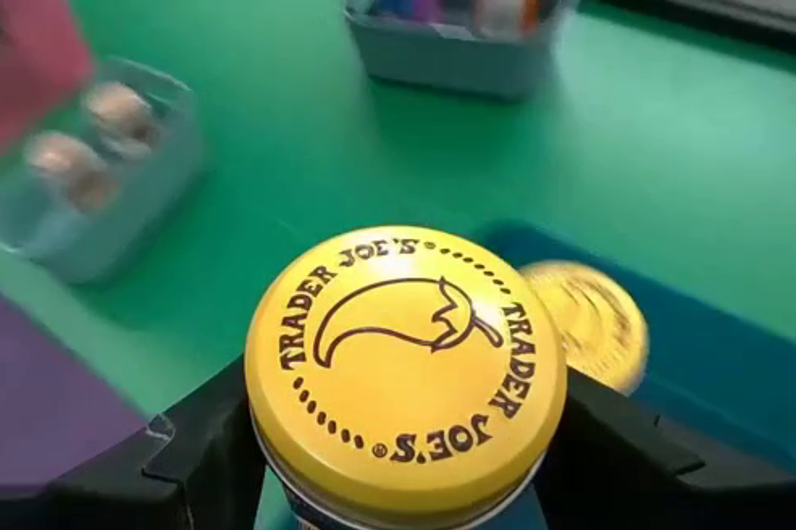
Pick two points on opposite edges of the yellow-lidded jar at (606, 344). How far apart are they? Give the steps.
True size ~ 4.9 cm
Edges: (566, 263), (630, 391)
Apparent size = sqrt((630 - 566)**2 + (391 - 263)**2) = 143 px
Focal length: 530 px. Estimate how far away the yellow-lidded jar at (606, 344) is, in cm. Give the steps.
Depth = focal length * true size / apparent size = 530 * 4.9 / 143 = 18.2 cm
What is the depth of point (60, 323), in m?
0.35
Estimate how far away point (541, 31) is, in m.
0.33
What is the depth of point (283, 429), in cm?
7.2
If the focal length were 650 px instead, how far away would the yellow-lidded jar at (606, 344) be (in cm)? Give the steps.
Depth = focal length * true size / apparent size = 650 * 4.9 / 143 = 22.3 cm
